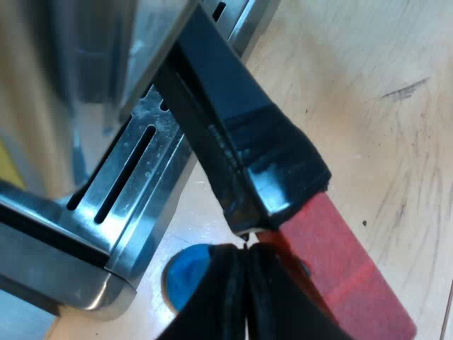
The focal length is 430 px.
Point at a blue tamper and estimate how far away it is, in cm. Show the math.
Location: (185, 273)
Endpoints: (166, 298), (203, 244)
Span in the image = √((203 − 166)² + (298 − 244)²) = 65 px
True span ≈ 4.3 cm
Depth = focal length × true span / span in the image = 430 × 4.3 / 65 = 28.4 cm
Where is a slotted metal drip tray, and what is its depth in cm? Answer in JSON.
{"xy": [134, 177], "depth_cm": 24.2}
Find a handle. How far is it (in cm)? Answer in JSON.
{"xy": [233, 134], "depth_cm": 11.0}
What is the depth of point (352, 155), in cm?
36.6
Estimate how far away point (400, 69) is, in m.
0.415
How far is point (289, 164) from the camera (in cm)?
11.1
